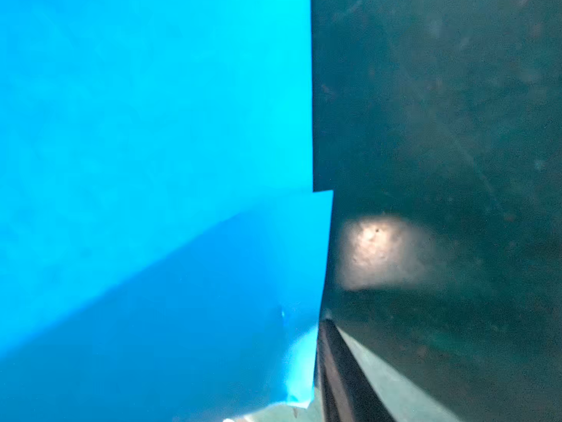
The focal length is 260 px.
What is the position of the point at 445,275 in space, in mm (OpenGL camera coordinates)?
(47, -17, -78)

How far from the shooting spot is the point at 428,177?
7.1 cm

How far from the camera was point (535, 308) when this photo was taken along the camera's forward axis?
6.9 centimetres

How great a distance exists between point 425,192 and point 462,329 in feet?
0.130

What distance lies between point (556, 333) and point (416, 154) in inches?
2.03

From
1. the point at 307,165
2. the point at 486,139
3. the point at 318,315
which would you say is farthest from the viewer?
the point at 318,315

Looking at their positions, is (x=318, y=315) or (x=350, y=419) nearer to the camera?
(x=350, y=419)

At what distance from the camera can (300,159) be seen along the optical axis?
8.8 cm

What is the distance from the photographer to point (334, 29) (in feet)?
0.234

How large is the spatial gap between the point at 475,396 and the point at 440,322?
0.023 meters

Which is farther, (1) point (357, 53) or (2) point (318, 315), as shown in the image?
(2) point (318, 315)

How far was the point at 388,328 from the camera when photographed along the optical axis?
94 mm

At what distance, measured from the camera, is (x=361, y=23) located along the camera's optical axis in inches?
2.65

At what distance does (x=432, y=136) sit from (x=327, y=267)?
5.5 centimetres

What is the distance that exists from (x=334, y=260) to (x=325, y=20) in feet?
0.242

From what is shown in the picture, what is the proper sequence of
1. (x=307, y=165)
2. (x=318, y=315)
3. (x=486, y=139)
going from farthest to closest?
(x=318, y=315) > (x=307, y=165) > (x=486, y=139)

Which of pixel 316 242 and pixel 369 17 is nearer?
pixel 369 17

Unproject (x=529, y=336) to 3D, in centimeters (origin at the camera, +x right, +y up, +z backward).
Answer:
(6.3, -2.9, -7.1)

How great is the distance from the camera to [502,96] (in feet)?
0.190

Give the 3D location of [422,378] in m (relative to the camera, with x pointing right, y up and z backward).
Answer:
(0.047, -0.052, -0.093)

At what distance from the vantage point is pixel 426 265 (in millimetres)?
80

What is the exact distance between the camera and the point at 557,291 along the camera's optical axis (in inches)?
2.56

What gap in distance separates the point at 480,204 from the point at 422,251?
0.019m
